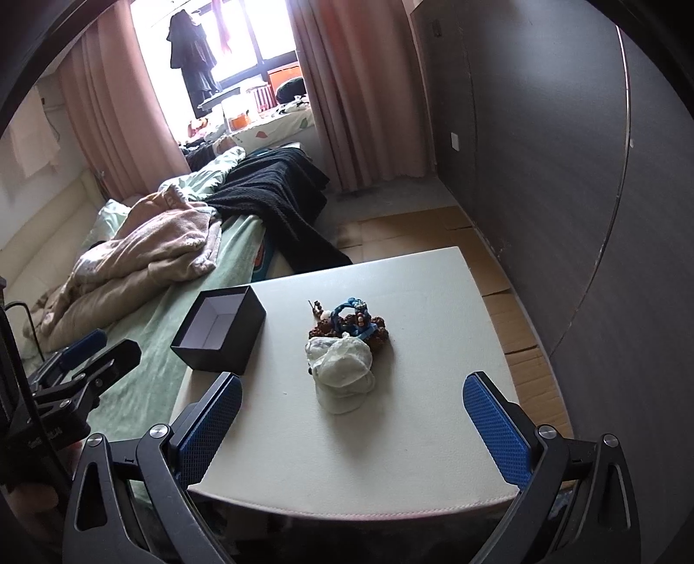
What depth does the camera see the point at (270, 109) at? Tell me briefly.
Around 169.5 centimeters.

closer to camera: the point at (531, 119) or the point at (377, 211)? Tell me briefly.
The nearer one is the point at (531, 119).

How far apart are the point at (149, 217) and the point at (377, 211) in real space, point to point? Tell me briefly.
Somewhere around 114.0 centimeters.

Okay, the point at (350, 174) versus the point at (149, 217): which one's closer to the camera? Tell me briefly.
The point at (149, 217) sits closer.

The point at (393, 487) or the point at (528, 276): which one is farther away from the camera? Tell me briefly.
It would be the point at (528, 276).

